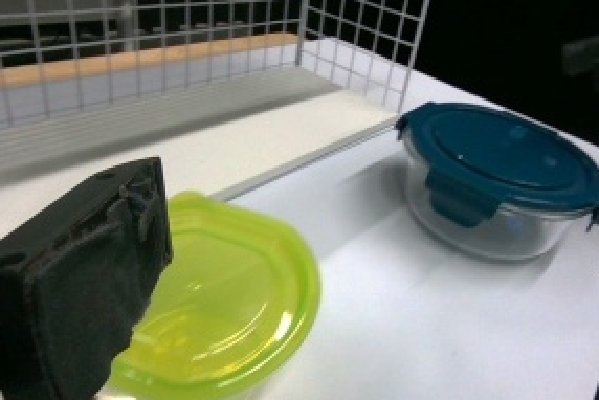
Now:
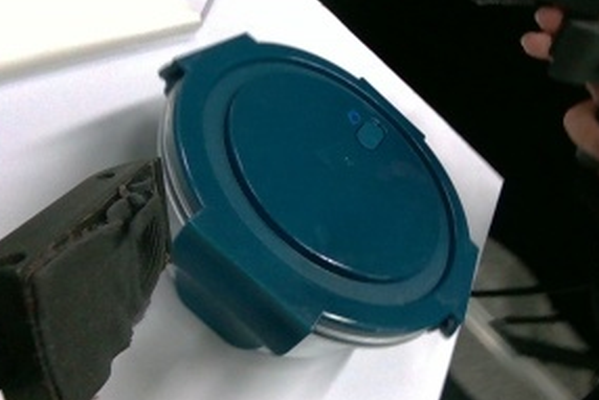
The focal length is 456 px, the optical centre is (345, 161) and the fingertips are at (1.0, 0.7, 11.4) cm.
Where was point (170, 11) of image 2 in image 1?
[381, 114]
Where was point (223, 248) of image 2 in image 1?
[452, 174]
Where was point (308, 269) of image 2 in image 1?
[499, 183]
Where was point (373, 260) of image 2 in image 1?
[537, 179]
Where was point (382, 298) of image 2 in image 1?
[546, 193]
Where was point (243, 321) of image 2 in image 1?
[466, 206]
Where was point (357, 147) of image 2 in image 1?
[510, 138]
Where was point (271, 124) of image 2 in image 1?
[459, 132]
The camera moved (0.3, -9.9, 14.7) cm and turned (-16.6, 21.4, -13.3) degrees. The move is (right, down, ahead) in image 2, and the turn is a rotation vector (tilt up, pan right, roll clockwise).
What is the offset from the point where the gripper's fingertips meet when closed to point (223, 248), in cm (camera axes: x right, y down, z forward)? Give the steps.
In image 1: (452, 174)
Lens distortion: small
Corrected for the turn = (452, 174) rotated by (16.6, -21.4, 13.3) degrees = (290, 44)
Shift in y = 44 − 248 = -204 px
Pixels from centre = 44 − 161 = -117 px
Depth = (focal length × move down − pixels from centre × move ahead) ÷ shift = (456 × (-9.9) − (-117) × 14.7) ÷ (-204) = (-4514.4 − (-1719.9)) ÷ (-204) = -2794.5 ÷ (-204) = 13.7 cm
Right of the camera = (x − centre x) × depth ÷ focal length = (223 − 345) × 13.7 ÷ 456 = -3.7 cm
Down from the camera = (y − centre y) × depth ÷ focal length = (248 − 161) × 13.7 ÷ 456 = 2.6 cm
From the fingertips = (right, down, depth) − fingertips = (-3.7, 2.6, 13.7) − (1.0, 0.7, 11.4) = (-4.7, 1.9, 2.3) cm
Would closing now pinch that exact spot? no
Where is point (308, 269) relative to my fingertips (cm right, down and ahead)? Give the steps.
In image 1: (499, 183)
Lens distortion: small
Corrected for the turn = (499, 183) rotated by (16.6, -21.4, 13.3) degrees = (331, 65)
Shift in y = 65 − 269 = -204 px
Pixels from centre = 65 − 161 = -96 px
Depth = (focal length × move down − pixels from centre × move ahead) ÷ shift = (456 × (-9.9) − (-96) × 14.7) ÷ (-204) = (-4514.4 − (-1411.2)) ÷ (-204) = -3103.2 ÷ (-204) = 15.2 cm
Right of the camera = (x − centre x) × depth ÷ focal length = (308 − 345) × 15.2 ÷ 456 = -1.2 cm
Down from the camera = (y − centre y) × depth ÷ focal length = (269 − 161) × 15.2 ÷ 456 = 3.6 cm
From the fingertips = (right, down, depth) − fingertips = (-1.2, 3.6, 15.2) − (1.0, 0.7, 11.4) = (-2.2, 2.9, 3.8) cm
Would closing now pinch that exact spot? no
